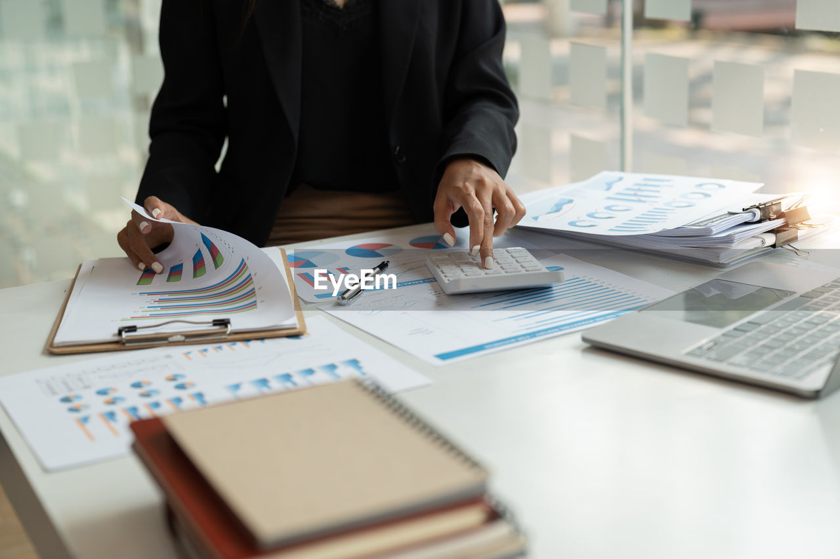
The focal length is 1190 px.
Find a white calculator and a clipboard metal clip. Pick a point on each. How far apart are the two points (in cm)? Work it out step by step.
White calculator: at (495, 278), depth ≈ 115.8 cm
Clipboard metal clip: at (174, 337), depth ≈ 105.4 cm
Offset across the image ≈ 29.5 cm
Depth offset = 115.8 - 105.4 = 10.4 cm
Straight-line distance = sqrt(offset across the image^2 + depth offset^2) = sqrt(29.5^2 + 10.4^2) = 31.3 cm
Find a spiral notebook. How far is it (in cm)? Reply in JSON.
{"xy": [324, 460], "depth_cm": 72.8}
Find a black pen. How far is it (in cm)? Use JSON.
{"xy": [357, 288], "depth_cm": 117.8}
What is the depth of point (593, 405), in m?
0.929
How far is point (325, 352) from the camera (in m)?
1.034
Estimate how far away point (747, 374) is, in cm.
94.3
